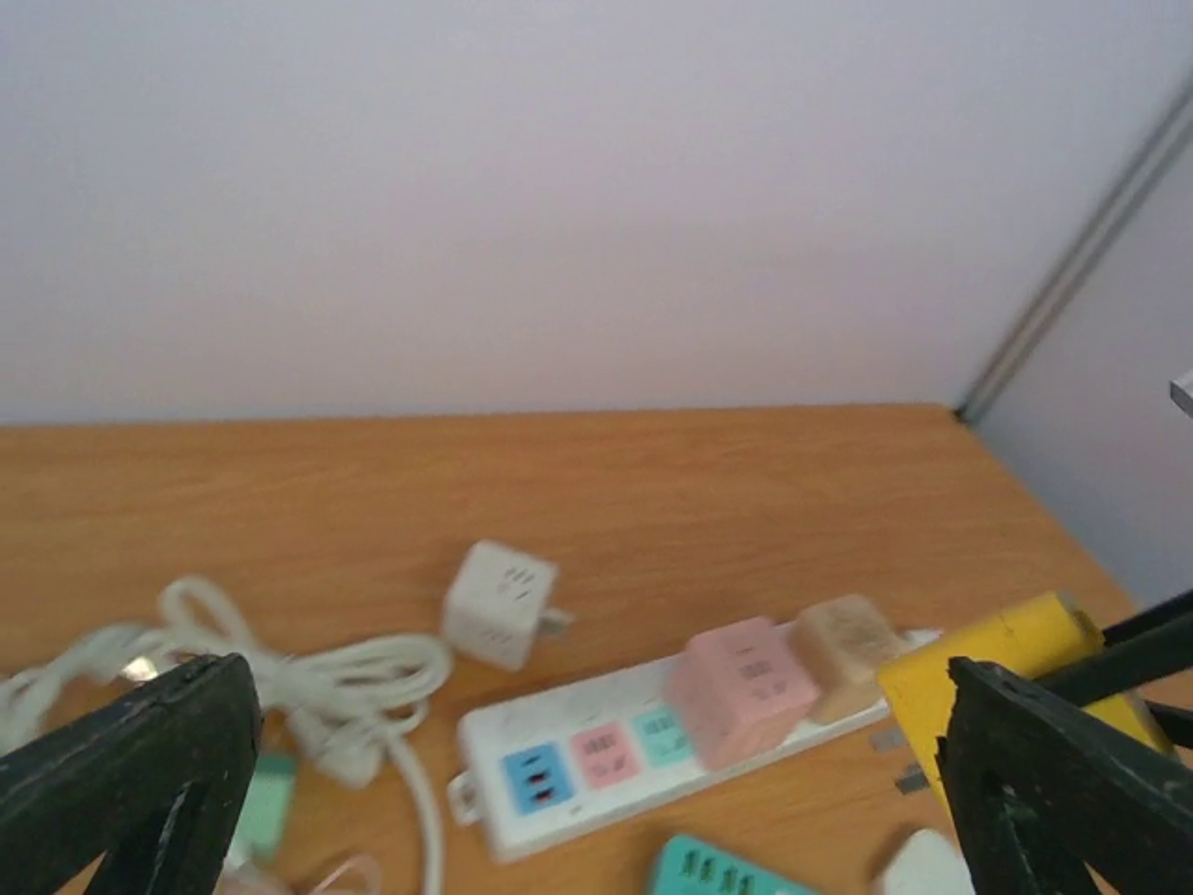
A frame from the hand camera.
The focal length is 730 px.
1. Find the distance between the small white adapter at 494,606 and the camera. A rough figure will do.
approximately 45 cm
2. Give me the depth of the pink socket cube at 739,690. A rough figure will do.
approximately 41 cm
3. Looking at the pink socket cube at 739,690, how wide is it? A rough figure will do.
approximately 8 cm
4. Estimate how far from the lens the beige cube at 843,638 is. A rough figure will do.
approximately 45 cm
